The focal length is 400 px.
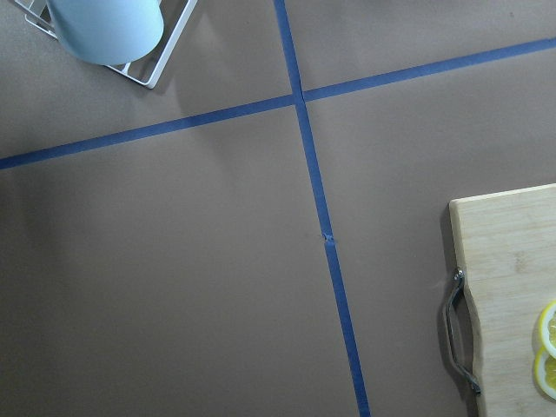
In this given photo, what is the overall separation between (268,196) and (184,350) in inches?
6.51

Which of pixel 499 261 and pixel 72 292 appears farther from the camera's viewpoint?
pixel 72 292

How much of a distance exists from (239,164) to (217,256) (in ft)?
0.29

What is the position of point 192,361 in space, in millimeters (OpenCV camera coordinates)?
(-81, 143, 382)

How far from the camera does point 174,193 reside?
377mm

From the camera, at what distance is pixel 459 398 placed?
375 mm

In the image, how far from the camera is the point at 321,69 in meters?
0.37

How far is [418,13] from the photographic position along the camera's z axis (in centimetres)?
36.4

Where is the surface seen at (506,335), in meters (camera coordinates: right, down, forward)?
(0.201, 0.111, 0.357)

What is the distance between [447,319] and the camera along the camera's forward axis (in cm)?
36.9

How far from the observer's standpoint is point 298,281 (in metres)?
0.38

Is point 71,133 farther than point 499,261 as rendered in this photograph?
Yes

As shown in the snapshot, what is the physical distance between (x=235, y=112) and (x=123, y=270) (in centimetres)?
18.2

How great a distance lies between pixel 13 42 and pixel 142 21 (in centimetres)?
19.4

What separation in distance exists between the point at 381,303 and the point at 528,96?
0.754ft

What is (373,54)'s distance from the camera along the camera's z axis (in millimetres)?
367

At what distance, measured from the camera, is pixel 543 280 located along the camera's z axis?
35.2 centimetres

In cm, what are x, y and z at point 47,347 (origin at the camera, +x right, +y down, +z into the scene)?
(-22.1, 13.1, 38.5)

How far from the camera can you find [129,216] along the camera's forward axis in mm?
379

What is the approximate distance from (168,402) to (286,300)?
0.15 meters
